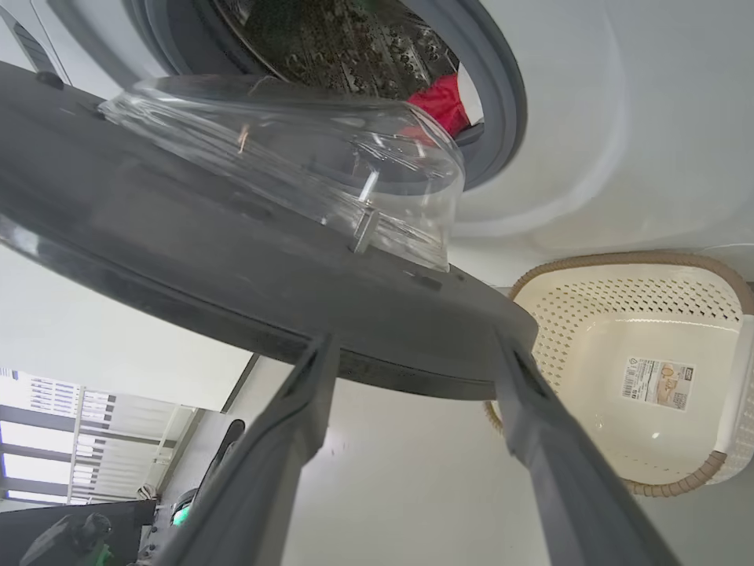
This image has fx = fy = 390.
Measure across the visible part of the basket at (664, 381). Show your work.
Real size ≈ 23.7 cm
Edges: (615, 254), (705, 483)
Size in pixels = √((705 - 615)² + (483 - 254)²) = 246 px
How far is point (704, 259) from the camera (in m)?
0.349
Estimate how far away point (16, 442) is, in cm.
326.7
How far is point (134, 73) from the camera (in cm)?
38.3
